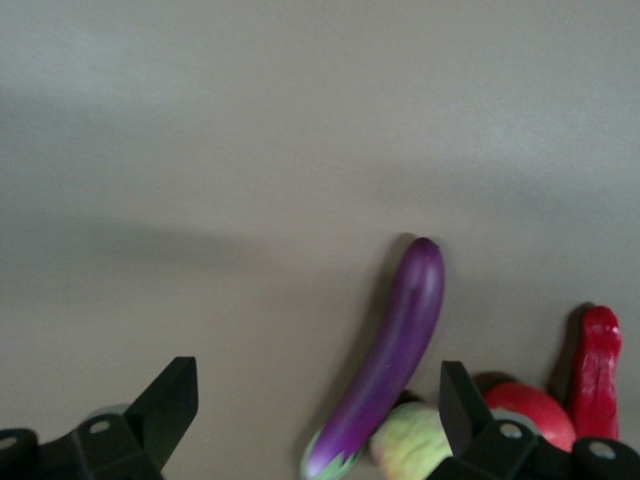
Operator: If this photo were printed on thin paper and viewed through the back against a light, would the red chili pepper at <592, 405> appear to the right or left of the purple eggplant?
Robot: left
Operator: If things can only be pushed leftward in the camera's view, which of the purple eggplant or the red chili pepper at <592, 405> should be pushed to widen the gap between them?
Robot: the purple eggplant
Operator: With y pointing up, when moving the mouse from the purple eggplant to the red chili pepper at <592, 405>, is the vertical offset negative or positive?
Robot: negative
